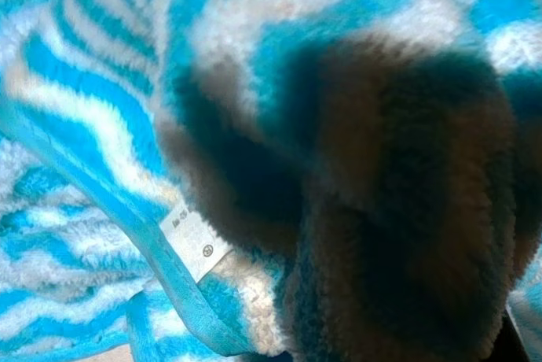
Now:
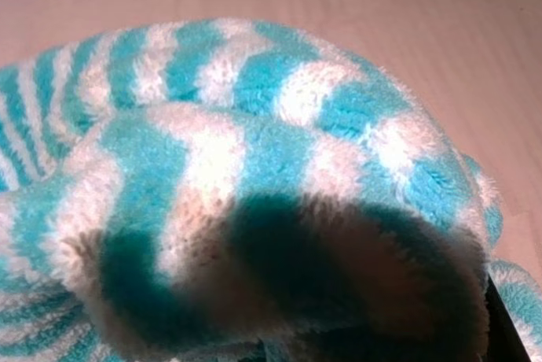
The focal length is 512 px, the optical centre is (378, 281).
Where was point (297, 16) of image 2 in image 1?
out of view
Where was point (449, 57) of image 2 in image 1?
out of view
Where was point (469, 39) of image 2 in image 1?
out of view
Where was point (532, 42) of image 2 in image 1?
out of view
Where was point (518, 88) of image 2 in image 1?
out of view
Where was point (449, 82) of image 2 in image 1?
out of view
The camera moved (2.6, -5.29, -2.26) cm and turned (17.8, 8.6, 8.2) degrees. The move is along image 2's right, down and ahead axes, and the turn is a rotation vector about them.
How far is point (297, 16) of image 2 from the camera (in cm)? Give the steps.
Match in image 1: out of view, so can't triangulate
Depth ≈ 27.3 cm
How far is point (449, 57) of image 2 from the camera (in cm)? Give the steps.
Match in image 1: out of view, so can't triangulate
Depth ≈ 29.4 cm
